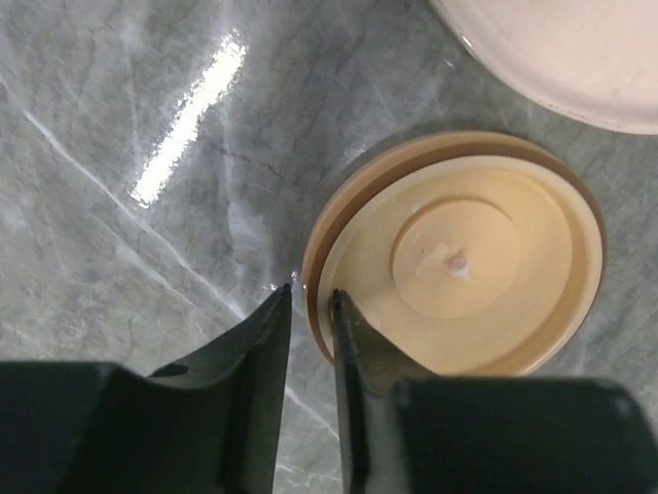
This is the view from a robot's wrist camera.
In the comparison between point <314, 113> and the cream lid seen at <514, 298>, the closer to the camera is point <314, 113>.
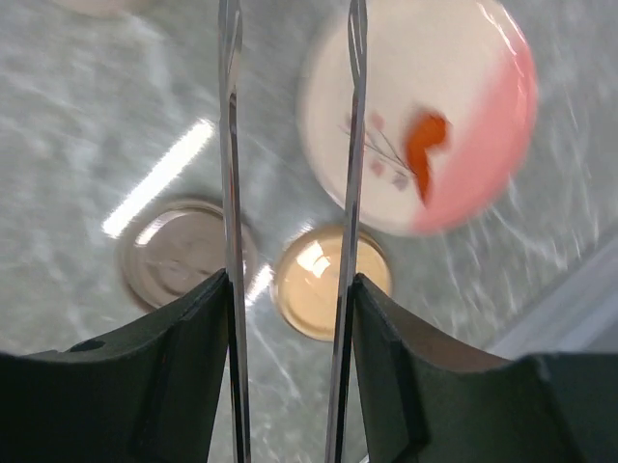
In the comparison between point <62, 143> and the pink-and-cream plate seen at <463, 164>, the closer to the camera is point <62, 143>.
